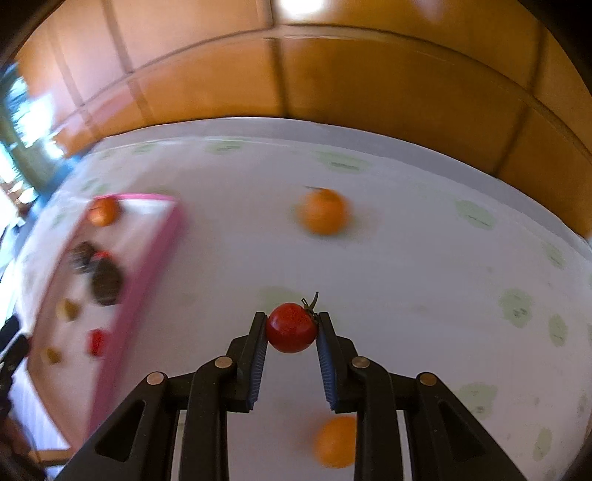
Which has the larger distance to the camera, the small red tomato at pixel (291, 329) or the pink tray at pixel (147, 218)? pink tray
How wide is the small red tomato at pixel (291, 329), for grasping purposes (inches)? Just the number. 1.0
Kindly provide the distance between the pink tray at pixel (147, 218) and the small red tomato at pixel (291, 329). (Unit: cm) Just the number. 23.1
